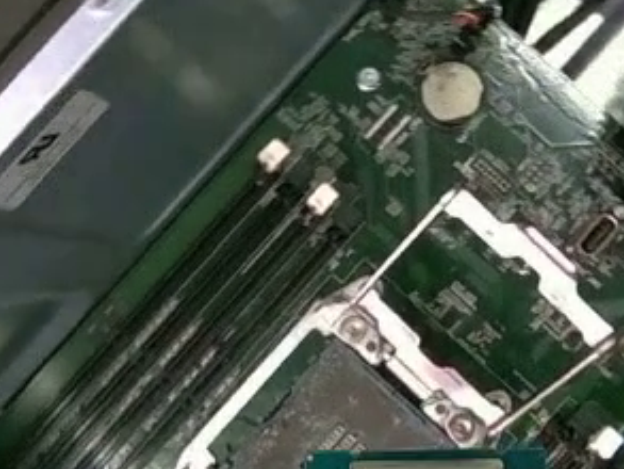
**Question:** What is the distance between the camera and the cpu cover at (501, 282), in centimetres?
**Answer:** About 27.3 centimetres.

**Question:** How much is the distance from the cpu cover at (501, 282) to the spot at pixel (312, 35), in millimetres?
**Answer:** About 100 millimetres.

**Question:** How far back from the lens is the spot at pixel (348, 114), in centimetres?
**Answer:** About 28.0 centimetres.

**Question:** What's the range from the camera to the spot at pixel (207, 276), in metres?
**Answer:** About 0.277 metres.

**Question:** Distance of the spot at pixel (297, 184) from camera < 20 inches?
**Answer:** Yes.

